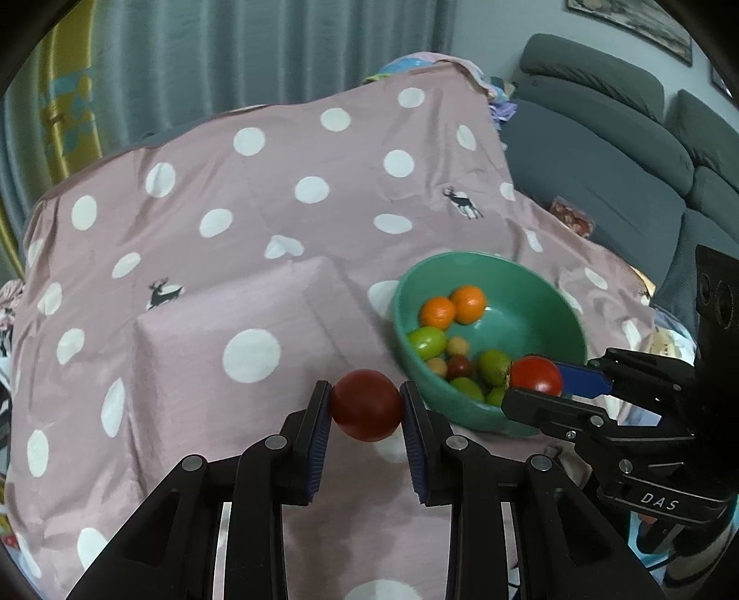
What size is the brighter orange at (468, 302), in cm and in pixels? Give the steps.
Actual size ≈ 4.4 cm
Endpoints: (463, 285), (474, 321)
Size in the image = √((474 − 463)² + (321 − 285)²) = 38 px
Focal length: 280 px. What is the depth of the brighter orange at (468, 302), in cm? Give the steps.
Depth = focal length × actual size / size in the image = 280 × 4.4 / 38 = 32.4 cm
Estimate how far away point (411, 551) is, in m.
0.163
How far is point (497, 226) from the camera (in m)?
0.547
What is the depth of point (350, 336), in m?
0.293
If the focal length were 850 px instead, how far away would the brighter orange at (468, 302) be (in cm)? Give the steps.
Depth = focal length × actual size / size in the image = 850 × 4.4 / 38 = 98.4 cm
